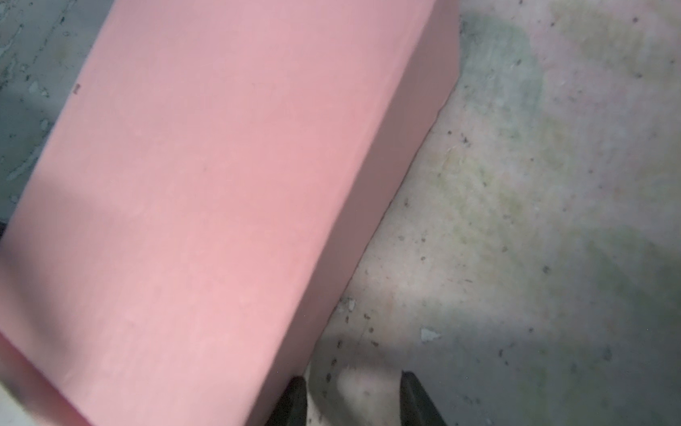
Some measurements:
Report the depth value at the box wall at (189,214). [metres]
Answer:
0.082 metres.
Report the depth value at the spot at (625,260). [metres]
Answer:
0.086 metres.
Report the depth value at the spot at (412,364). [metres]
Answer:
0.094 metres.
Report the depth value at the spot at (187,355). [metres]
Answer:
0.073 metres.
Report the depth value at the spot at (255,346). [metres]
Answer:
0.068 metres.
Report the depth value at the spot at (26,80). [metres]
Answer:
0.169 metres.
